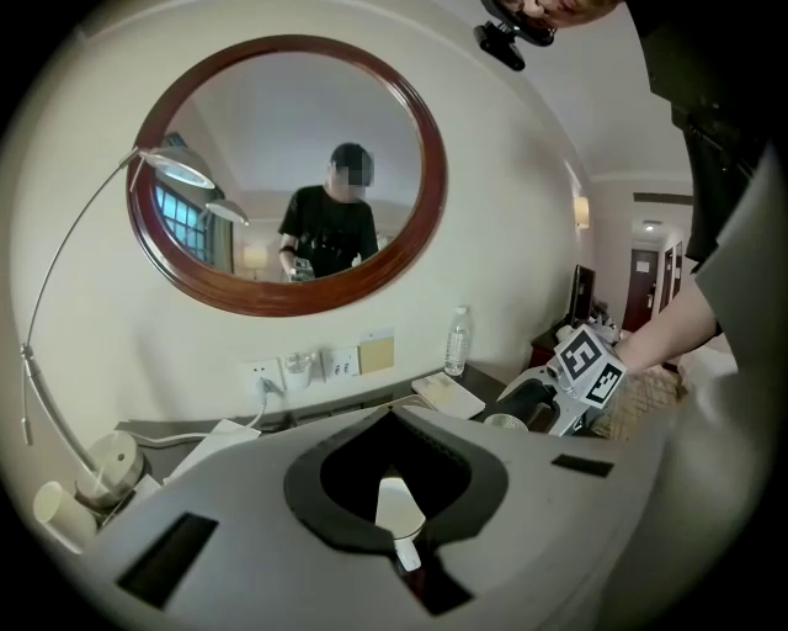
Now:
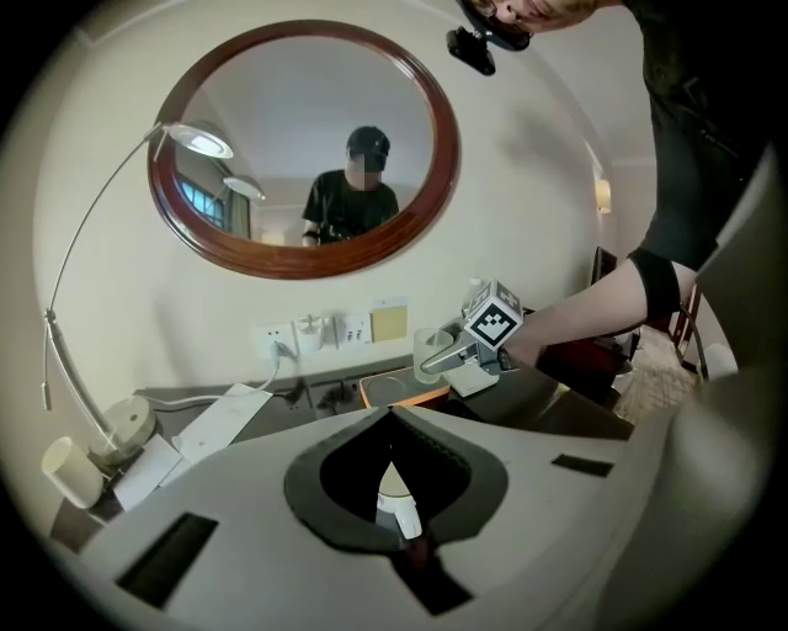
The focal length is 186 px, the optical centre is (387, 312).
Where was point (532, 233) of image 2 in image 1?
[515, 256]
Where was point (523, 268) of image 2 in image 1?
[507, 290]
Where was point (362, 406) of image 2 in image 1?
hidden
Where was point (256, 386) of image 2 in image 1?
[244, 423]
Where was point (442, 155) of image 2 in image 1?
[430, 184]
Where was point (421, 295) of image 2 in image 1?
[408, 325]
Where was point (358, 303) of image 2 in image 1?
[346, 336]
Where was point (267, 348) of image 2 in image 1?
[253, 384]
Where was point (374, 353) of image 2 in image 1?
[362, 384]
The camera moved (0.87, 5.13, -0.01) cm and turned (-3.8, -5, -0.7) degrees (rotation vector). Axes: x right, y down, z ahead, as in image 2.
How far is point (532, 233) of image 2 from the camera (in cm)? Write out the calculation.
Match in image 1: (515, 256)
Lens distortion: too large to triangulate
Estimated depth ≈ 65.7 cm
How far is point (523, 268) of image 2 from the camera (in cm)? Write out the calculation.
Match in image 1: (507, 290)
Lens distortion: too large to triangulate
Estimated depth ≈ 68.1 cm
